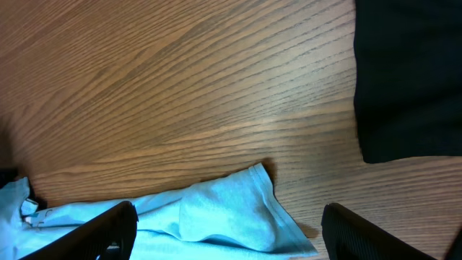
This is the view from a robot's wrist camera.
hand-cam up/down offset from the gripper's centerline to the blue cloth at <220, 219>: 5 in down
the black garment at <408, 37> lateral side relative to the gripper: right
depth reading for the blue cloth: 10 in
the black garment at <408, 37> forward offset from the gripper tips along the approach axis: 5 in
